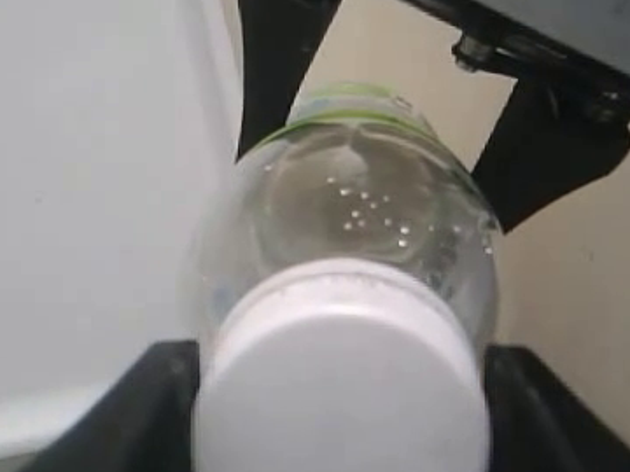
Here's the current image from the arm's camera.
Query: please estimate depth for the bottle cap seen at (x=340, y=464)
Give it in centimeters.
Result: About 9.6 cm.
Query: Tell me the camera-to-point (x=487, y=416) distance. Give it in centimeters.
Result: About 9.5 cm.
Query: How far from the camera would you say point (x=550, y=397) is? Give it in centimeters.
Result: About 9.5 cm.
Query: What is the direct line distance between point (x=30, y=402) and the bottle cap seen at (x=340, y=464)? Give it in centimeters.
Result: About 29.5 cm.
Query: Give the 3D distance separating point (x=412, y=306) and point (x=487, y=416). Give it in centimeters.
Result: About 1.4 cm.
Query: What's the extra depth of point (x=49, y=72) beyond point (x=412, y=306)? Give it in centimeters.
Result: About 25.2 cm.
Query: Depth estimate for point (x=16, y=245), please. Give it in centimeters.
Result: About 35.7 cm.
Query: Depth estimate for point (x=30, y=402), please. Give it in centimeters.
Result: About 36.3 cm.
